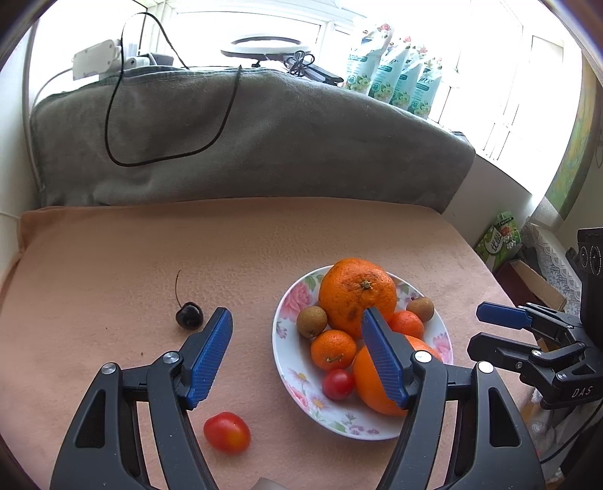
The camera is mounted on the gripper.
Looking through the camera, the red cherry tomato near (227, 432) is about 11 cm away.
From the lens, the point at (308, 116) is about 26 cm away.
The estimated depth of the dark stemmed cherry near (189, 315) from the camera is 18 cm.
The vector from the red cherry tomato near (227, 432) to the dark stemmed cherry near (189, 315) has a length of 10 cm.
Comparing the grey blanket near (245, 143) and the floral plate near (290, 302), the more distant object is the grey blanket.
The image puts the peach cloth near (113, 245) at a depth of 23 cm.
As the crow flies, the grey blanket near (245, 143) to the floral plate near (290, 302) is 19 cm.
